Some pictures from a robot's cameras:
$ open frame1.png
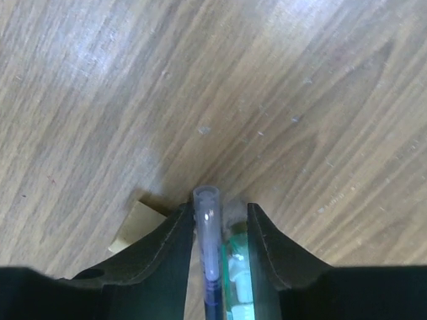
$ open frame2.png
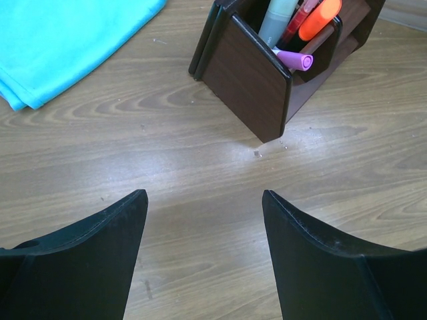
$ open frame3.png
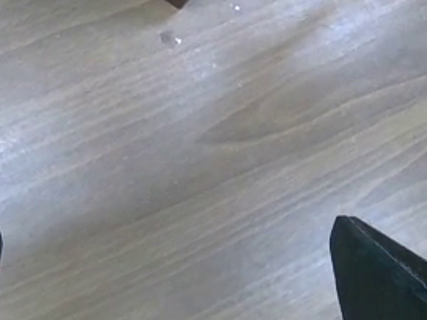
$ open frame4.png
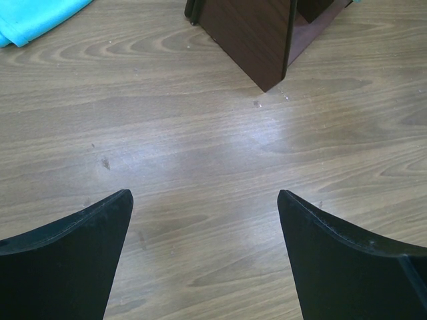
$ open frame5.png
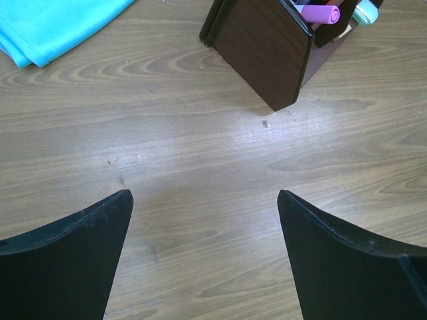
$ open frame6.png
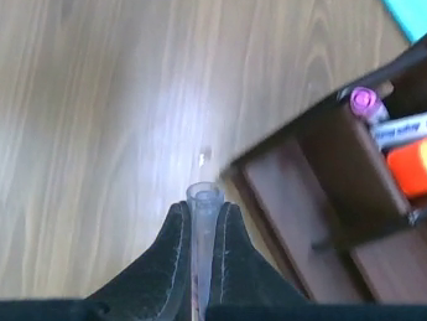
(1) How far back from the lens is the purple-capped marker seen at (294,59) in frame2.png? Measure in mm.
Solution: about 207 millimetres
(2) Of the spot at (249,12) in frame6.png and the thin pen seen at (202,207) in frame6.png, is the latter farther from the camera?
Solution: nope
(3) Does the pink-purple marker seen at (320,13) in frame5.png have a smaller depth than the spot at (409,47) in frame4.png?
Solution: yep
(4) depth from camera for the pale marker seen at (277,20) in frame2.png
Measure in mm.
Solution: about 236 millimetres
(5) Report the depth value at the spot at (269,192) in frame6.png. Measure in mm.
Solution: about 335 millimetres
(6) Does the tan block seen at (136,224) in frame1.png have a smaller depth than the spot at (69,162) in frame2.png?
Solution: yep
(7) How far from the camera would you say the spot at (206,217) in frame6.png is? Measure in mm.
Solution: about 133 millimetres
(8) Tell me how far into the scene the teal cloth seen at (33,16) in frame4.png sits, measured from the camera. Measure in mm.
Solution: about 272 millimetres
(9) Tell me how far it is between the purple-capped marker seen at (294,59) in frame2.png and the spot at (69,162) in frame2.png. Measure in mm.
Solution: about 264 millimetres
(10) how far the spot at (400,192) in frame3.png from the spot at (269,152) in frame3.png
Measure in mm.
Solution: about 82 millimetres
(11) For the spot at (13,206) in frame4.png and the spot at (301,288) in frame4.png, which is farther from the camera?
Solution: the spot at (13,206) in frame4.png
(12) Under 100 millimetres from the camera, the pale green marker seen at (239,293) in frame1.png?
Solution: nope
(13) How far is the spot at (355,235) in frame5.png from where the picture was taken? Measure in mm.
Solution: about 82 millimetres
